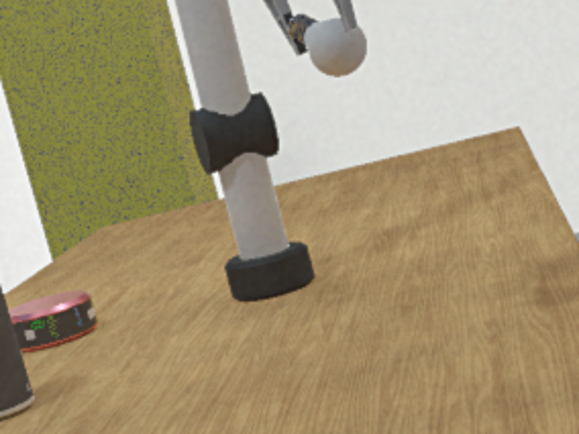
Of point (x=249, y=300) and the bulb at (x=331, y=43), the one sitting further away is point (x=249, y=300).
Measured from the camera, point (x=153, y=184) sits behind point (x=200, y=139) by 127.1 centimetres.
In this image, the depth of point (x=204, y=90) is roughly 109.8 centimetres.
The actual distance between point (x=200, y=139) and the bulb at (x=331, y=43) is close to 34.2 centimetres.
